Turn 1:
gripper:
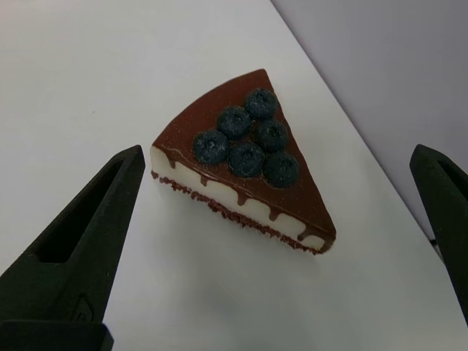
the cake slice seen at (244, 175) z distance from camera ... 5.9 inches
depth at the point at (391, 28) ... 8.9 inches
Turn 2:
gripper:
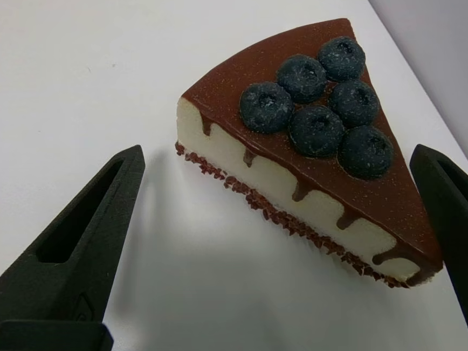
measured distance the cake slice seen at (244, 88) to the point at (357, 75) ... 1.5 inches
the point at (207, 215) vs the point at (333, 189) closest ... the point at (333, 189)
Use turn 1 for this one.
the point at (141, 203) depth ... 7.9 inches
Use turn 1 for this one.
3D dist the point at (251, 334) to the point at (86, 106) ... 6.3 inches
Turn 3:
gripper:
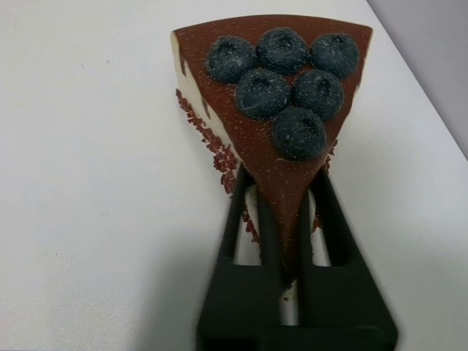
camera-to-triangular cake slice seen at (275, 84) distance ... 4.2 inches
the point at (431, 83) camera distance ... 7.0 inches
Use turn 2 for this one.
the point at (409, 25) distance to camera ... 7.1 inches
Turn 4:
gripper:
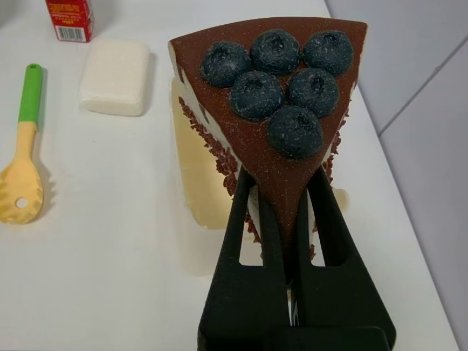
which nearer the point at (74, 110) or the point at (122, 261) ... the point at (122, 261)
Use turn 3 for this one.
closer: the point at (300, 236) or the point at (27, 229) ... the point at (300, 236)
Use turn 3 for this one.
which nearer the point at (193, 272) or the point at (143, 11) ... the point at (193, 272)
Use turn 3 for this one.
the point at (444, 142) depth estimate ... 6.6 inches
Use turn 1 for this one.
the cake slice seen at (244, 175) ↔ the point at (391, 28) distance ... 6.3 inches
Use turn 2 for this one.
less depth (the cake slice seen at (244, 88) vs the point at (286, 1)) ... the cake slice seen at (244, 88)
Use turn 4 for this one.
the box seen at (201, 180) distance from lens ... 13.0 inches
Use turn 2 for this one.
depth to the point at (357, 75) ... 4.4 inches
